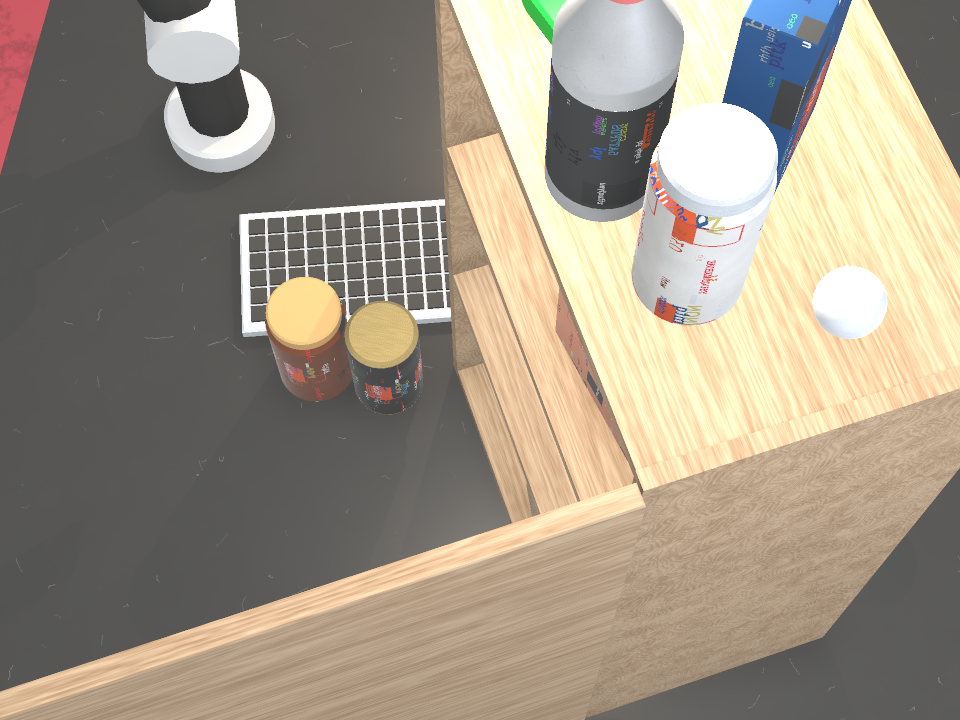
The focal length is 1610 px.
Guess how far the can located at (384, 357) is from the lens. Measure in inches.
56.3 in.
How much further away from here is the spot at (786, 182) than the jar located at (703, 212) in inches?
6.0 in.
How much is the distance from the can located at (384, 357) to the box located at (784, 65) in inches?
28.2 in.
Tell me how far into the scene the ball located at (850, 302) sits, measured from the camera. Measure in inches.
33.1 in.
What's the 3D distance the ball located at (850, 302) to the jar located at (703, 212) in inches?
5.0 in.
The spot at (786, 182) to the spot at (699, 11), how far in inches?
4.9 in.
